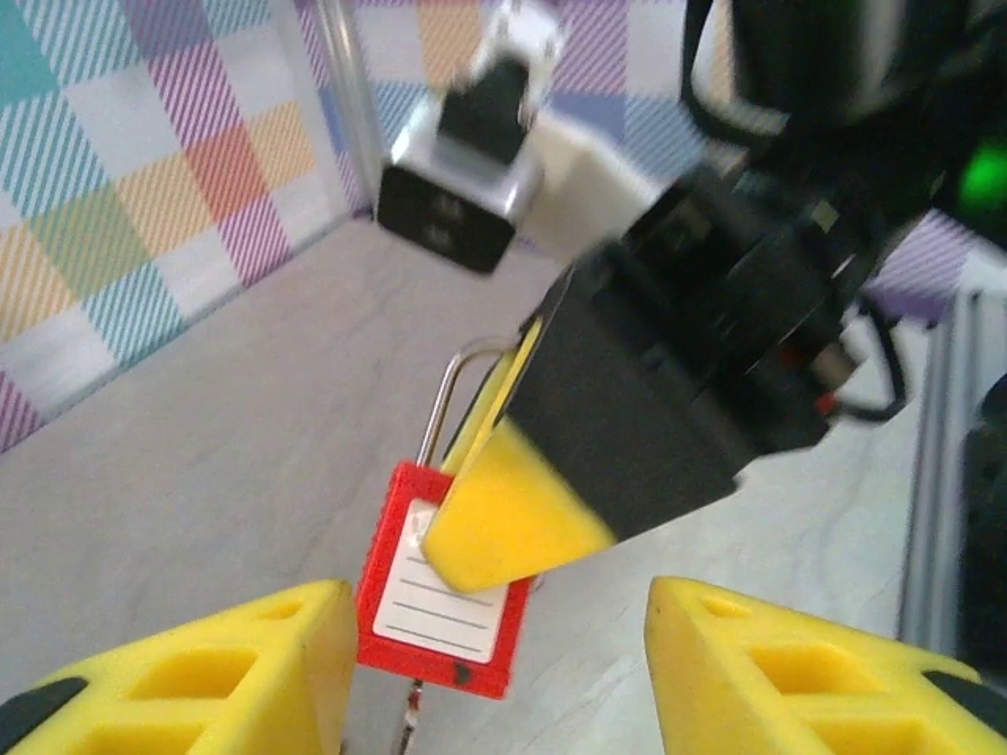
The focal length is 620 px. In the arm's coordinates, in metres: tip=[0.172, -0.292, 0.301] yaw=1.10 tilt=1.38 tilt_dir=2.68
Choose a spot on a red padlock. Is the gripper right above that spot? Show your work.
Red padlock: pixel (439, 607)
Going straight down, the gripper lands: below the image
Error right in the image ~ -0.017 m
Error up in the image ~ 0.026 m
Image right, in the arm's axes = (cos(yaw), sin(yaw)) = (cos(1.10), sin(1.10)) = (0.454, 0.891)
Image up, in the arm's axes = (-sin(yaw), cos(yaw)) = (-0.891, 0.454)
Move = error right * image right + error up * image up = -0.017 * (0.454, 0.891) + 0.026 * (-0.891, 0.454) = (-0.031, -0.003) m
Target = tip + move = (0.172, -0.292) + (-0.031, -0.003) = (0.141, -0.295) m
Length of the move = sqrt((-0.031)**2 + (-0.003)**2) = 0.031 m
Lined up (within 0.02 m)? 0.031 >= 0.02, so no
